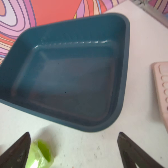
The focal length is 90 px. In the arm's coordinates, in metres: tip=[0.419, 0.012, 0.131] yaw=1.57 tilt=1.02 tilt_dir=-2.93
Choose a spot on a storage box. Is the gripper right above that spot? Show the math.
Storage box: pixel (67, 81)
Where the gripper would land: (93, 140)
Error right in the image: about -0.059 m
Error up in the image: about 0.138 m
Image right, in the arm's axes = (cos(yaw), sin(yaw)) = (cos(1.57), sin(1.57)) = (0.001, 1.000)
Image up, in the arm's axes = (-sin(yaw), cos(yaw)) = (-1.000, 0.001)
Move = error right * image right + error up * image up = -0.059 * (0.001, 1.000) + 0.138 * (-1.000, 0.001) = (-0.138, -0.059) m
Target = tip + move = (0.419, 0.012) + (-0.138, -0.059) = (0.281, -0.047) m
Length of the move = sqrt((-0.138)^2 + (-0.059)^2) = 0.150 m
Lined up (within 0.02 m)? 0.150 >= 0.02, so no
